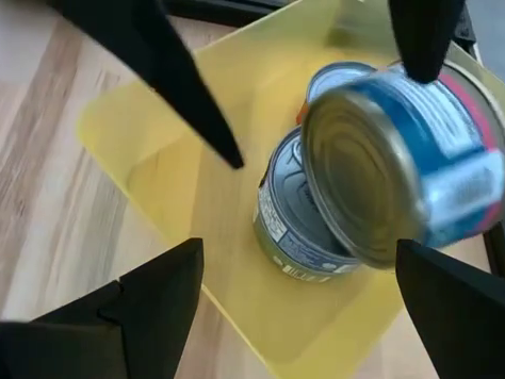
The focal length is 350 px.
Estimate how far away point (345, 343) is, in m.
0.22
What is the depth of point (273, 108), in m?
0.29
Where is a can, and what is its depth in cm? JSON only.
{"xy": [408, 148], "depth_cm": 11.3}
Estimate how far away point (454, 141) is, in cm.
11.6
